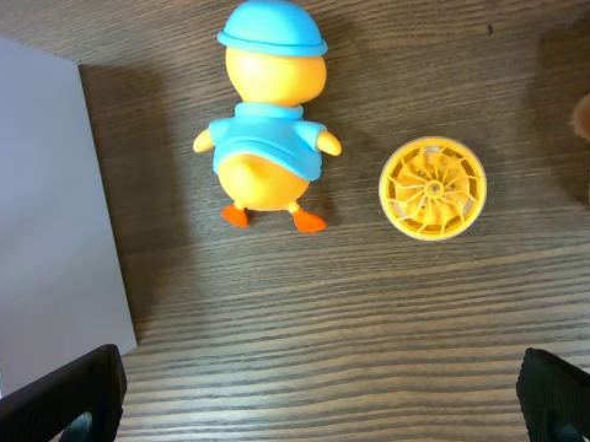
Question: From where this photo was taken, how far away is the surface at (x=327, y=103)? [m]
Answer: 0.227 m

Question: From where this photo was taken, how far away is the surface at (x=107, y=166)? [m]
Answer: 0.269 m

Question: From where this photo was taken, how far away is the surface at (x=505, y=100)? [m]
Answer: 0.201 m

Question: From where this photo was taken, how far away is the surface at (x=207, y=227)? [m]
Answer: 0.254 m

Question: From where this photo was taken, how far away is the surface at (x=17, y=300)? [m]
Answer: 0.200 m

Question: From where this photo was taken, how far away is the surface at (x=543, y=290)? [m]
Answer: 0.205 m

